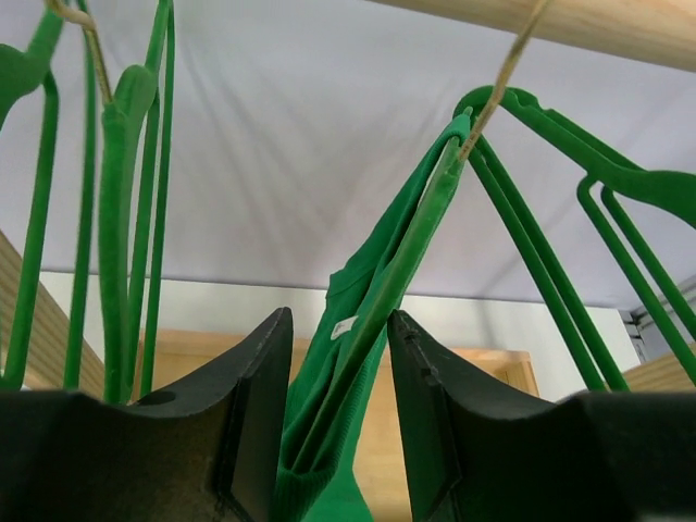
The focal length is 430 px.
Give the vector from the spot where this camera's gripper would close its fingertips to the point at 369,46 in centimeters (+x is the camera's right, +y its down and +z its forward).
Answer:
(1.8, -20.0, 20.0)

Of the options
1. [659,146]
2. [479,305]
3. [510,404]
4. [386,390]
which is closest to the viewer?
[510,404]

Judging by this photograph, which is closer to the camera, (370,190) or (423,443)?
(423,443)

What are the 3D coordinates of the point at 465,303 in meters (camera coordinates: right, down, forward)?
(0.202, 0.068, 0.735)

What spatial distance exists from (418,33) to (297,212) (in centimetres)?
25.2

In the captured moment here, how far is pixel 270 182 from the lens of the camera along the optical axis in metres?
0.479

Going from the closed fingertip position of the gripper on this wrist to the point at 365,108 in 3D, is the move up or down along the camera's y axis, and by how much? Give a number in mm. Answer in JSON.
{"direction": "up", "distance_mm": 168}

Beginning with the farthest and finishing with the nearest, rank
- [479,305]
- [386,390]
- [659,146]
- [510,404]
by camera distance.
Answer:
1. [479,305]
2. [386,390]
3. [659,146]
4. [510,404]

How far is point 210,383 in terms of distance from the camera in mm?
84

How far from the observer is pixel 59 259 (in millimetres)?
586

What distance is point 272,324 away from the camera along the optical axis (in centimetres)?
12.6

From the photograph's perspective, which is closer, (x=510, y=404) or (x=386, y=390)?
(x=510, y=404)

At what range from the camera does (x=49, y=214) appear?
0.510m

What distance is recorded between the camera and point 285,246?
0.585m

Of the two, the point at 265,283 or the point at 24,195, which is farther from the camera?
the point at 265,283

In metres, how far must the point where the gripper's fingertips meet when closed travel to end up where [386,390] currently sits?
0.491

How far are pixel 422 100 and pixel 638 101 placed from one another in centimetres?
21.7

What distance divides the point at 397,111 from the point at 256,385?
36.6 cm

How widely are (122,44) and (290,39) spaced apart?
5.32 inches

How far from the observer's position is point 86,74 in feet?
1.176

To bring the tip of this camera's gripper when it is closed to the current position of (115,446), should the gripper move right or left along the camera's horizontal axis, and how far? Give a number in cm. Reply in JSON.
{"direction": "left", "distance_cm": 2.2}

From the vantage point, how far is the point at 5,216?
20.04 inches

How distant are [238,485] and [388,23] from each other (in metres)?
0.351

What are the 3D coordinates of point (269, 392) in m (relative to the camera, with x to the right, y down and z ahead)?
(-0.020, 0.032, 0.106)

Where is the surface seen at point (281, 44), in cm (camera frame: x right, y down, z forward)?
(-5.6, -18.0, 34.3)

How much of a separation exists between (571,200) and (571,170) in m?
0.059

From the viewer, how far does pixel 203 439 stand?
5.9 centimetres
